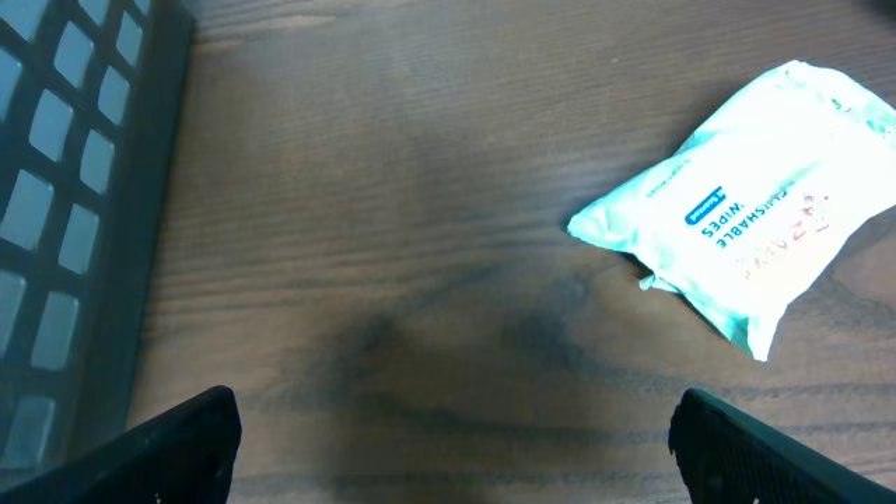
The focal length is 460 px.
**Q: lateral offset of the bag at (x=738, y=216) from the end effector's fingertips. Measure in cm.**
Maybe 10.1 centimeters right.

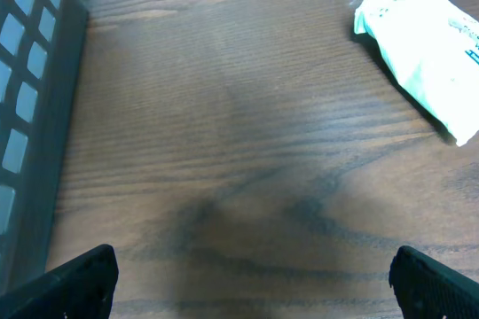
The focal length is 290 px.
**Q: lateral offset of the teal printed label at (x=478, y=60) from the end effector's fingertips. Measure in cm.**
Maybe 13.8 centimeters right.

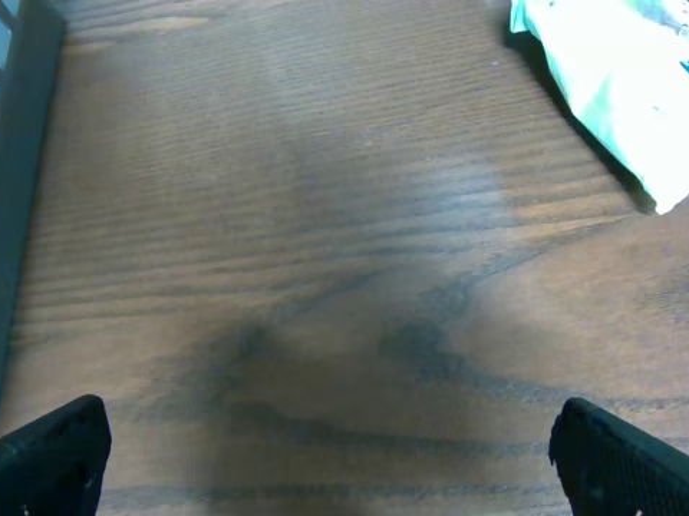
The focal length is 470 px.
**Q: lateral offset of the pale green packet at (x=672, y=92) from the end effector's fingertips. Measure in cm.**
Maybe 13.8 centimeters right.

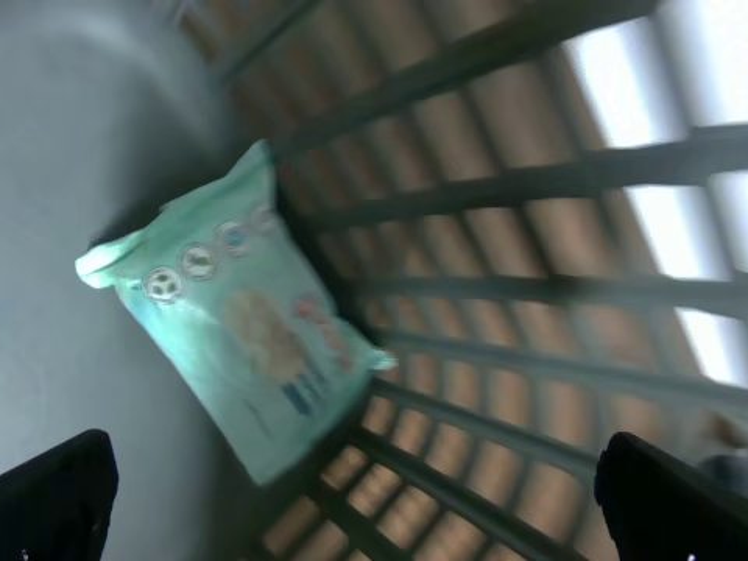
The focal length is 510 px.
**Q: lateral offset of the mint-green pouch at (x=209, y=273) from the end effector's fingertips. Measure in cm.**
Maybe 5.4 centimeters left.

